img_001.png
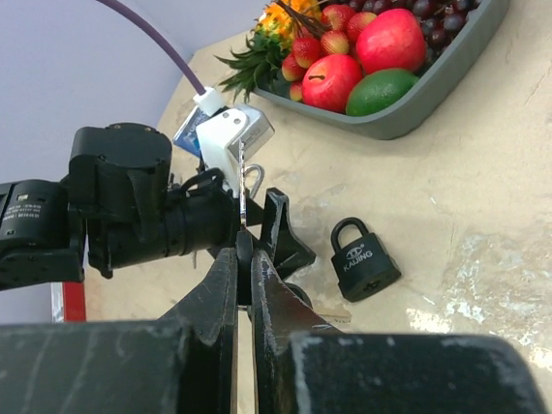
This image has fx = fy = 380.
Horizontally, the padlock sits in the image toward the right.
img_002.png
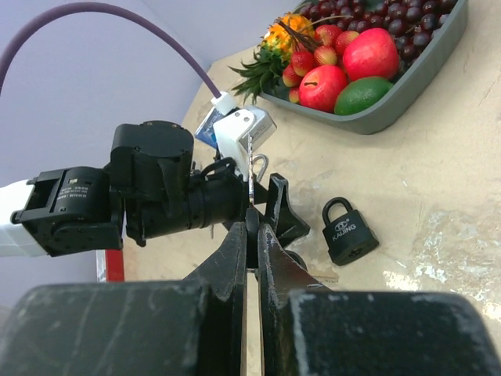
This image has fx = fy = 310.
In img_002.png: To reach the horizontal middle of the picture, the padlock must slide left.
